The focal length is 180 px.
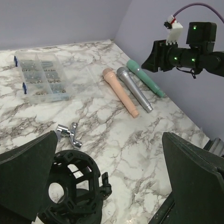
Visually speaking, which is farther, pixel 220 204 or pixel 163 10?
pixel 163 10

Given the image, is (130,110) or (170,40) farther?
(130,110)

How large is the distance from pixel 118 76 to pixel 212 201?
761mm

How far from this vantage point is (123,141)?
60.3cm

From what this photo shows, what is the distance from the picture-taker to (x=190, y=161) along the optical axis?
0.092 metres

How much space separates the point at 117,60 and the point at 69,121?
0.465 m

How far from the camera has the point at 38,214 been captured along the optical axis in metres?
0.228

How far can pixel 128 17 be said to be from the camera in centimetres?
93.5

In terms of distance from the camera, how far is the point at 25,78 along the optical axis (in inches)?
21.51

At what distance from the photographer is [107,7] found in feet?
2.690

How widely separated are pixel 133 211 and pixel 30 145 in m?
0.448

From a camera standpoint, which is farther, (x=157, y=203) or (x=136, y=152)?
(x=136, y=152)

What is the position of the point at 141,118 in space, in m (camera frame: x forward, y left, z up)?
(0.707, -0.115, -0.026)

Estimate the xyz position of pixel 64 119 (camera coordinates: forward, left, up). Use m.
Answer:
(0.565, 0.145, -0.024)

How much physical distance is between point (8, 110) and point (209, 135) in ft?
2.720

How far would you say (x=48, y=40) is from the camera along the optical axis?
746 millimetres

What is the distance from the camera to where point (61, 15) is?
2.287ft
